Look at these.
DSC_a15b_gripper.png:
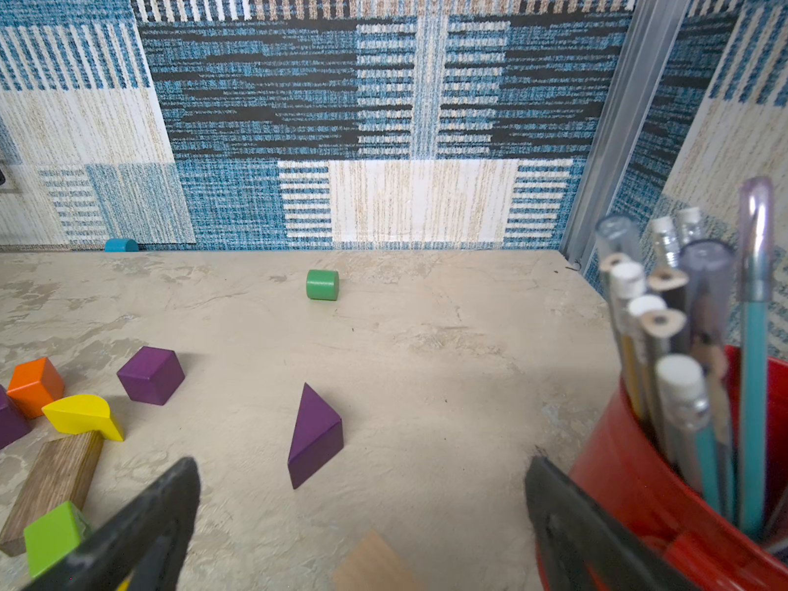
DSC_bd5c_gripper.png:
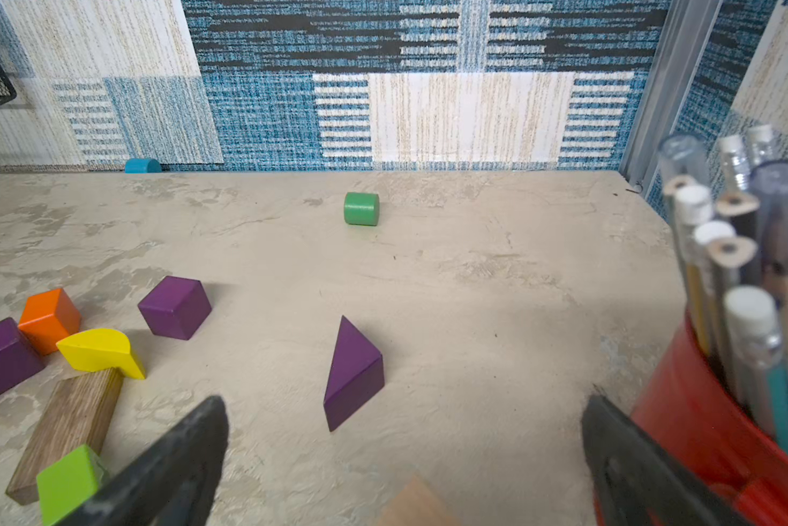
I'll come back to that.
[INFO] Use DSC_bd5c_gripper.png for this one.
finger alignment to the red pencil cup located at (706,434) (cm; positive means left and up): (-8.8, -1.3)
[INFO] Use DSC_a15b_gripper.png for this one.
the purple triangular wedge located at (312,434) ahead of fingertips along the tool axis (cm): 8.5
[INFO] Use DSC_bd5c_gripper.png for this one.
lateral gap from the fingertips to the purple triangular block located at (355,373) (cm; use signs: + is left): +3.0
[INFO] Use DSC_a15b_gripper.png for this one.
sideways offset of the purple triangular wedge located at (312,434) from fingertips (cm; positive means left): +3.3
